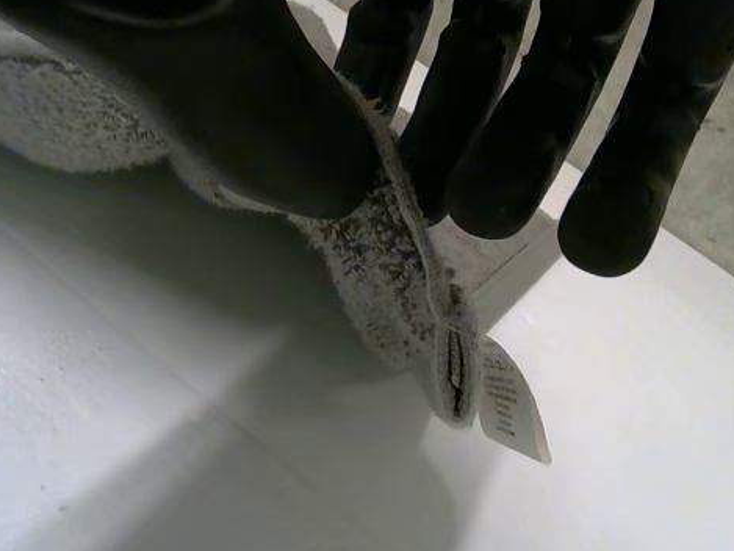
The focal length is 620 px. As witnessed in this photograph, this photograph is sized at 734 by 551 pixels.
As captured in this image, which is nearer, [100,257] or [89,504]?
[89,504]

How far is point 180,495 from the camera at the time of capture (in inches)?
7.07

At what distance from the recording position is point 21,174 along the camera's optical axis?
243 mm

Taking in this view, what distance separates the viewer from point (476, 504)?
22.4 centimetres

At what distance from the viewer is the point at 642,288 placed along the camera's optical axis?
46.2 cm

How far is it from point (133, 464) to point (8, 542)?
35 millimetres

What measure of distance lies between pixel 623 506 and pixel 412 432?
105 mm

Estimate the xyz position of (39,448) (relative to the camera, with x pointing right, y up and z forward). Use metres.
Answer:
(-0.088, -0.047, 0.173)

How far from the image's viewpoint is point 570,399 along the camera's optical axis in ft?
0.986

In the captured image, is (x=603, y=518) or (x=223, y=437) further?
(x=603, y=518)

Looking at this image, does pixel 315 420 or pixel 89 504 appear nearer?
pixel 89 504

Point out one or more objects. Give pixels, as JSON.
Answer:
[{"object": "small white label", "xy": [514, 404]}]

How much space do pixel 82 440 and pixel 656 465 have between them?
9.98 inches

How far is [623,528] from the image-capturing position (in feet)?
0.818

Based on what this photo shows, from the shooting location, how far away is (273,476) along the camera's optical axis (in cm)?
19.6

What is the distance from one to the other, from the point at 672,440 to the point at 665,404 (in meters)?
0.031

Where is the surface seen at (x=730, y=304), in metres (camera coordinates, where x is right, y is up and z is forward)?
(0.329, -0.026, 0.533)

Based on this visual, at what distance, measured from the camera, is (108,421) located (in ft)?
0.611
